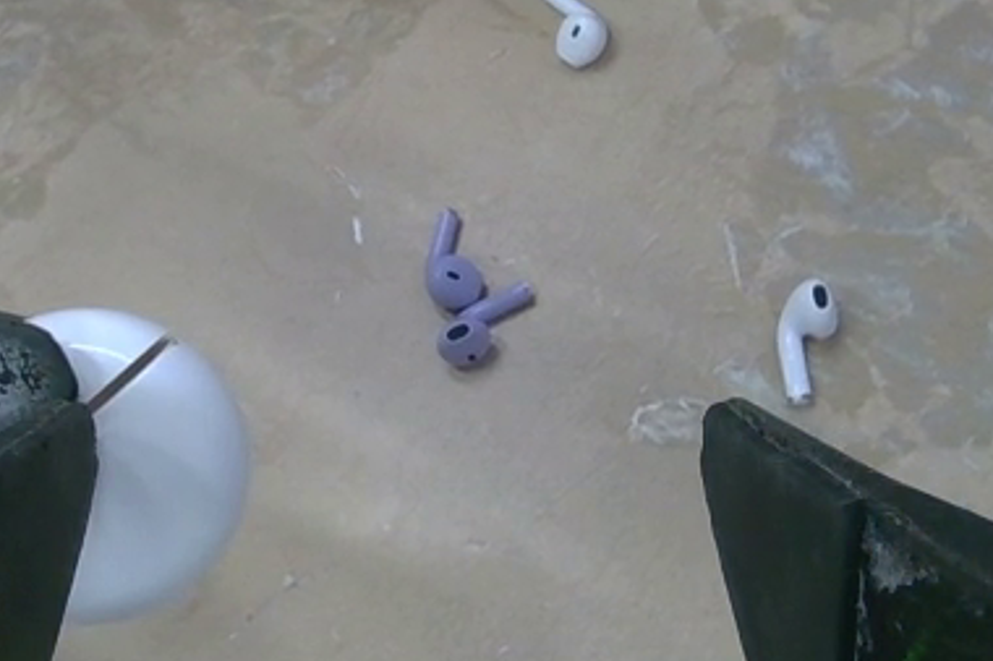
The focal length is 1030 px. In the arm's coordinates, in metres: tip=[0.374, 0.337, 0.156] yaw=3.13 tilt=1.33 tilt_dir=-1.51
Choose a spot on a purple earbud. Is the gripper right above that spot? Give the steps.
Purple earbud: at (453, 275)
Spot straight below the gripper: (546, 585)
Gap right in the picture ~ -0.021 m
Gap up in the picture ~ 0.089 m
Picture right, in the arm's axes = (cos(yaw), sin(yaw)) = (cos(3.13), sin(3.13)) = (-1.000, 0.012)
Picture up, in the arm's axes = (-sin(yaw), cos(yaw)) = (-0.012, -1.000)
Move = gap right * picture right + gap up * picture up = -0.021 * (-1.000, 0.012) + 0.089 * (-0.012, -1.000) = (0.020, -0.089) m
Goal = tip + move = (0.374, 0.337) + (0.020, -0.089) = (0.394, 0.248) m
Distance to move = sqrt(0.020**2 + (-0.089)**2) = 0.091 m
Lined up (within 0.02 m)? 0.091 >= 0.02, so no
